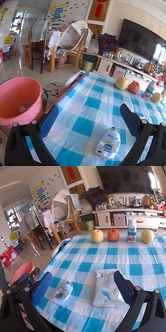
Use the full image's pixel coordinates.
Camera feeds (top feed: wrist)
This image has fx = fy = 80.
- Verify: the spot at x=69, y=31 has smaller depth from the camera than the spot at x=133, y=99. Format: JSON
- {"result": false}
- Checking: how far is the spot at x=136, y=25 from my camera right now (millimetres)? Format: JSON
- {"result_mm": 1026}
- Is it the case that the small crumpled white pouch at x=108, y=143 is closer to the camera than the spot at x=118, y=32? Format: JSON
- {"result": true}
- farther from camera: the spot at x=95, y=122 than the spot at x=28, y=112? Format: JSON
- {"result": true}
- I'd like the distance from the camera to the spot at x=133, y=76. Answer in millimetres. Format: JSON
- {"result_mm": 1307}
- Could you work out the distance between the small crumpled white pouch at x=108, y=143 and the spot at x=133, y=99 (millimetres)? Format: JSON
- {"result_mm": 322}
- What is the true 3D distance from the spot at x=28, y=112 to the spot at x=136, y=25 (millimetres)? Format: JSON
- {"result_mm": 2032}
